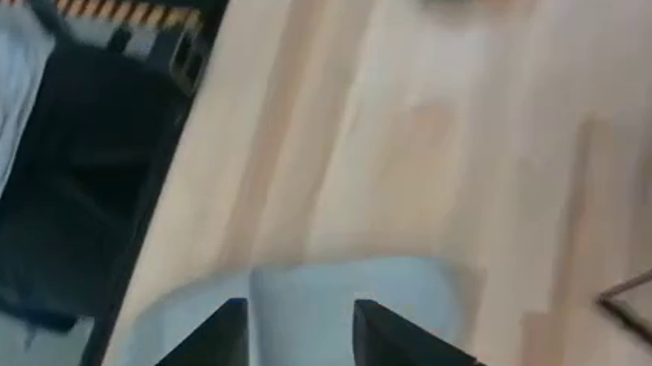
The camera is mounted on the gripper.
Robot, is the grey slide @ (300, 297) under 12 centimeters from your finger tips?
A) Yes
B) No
B
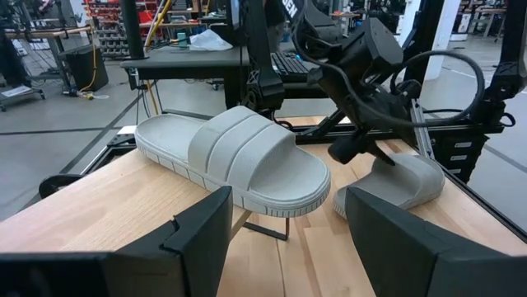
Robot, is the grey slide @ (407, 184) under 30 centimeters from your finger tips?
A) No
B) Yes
A
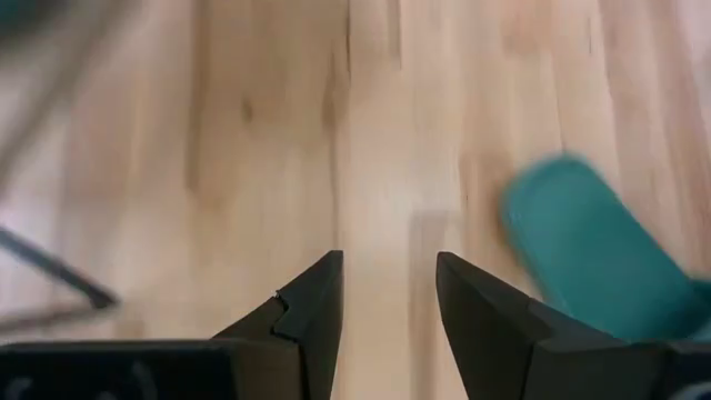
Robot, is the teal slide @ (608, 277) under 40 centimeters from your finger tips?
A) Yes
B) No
A
